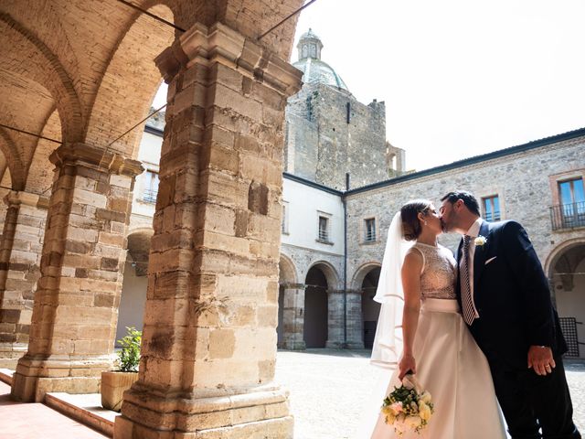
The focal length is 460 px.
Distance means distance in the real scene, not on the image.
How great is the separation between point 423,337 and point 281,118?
2.31m

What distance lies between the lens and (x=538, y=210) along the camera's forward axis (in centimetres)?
1555

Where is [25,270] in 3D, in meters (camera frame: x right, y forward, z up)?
(-5.00, 8.52, -0.95)

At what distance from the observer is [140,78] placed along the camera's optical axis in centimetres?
630

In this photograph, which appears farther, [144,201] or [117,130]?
[144,201]

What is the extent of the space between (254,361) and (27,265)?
7.04 metres

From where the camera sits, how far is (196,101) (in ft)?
11.6

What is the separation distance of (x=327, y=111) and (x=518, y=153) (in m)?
13.8

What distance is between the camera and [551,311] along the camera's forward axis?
7.45 feet

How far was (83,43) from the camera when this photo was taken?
5988 millimetres

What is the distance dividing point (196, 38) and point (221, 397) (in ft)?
8.81

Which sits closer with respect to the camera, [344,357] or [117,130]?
[117,130]

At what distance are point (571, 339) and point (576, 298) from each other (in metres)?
1.58

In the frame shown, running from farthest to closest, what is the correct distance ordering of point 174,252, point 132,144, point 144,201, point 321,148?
point 321,148
point 144,201
point 132,144
point 174,252

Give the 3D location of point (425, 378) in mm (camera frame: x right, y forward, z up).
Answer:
(730, 2500, -871)

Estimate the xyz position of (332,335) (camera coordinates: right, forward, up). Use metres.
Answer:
(1.76, 20.19, -5.13)

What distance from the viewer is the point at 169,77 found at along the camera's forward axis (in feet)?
13.0

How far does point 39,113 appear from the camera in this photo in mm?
8117

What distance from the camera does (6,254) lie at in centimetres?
854

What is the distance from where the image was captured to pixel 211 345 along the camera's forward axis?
3.12m

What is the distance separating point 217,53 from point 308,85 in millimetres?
25608

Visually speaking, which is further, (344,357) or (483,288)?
(344,357)

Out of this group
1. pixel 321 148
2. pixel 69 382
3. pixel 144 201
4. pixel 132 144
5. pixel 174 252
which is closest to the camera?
pixel 174 252
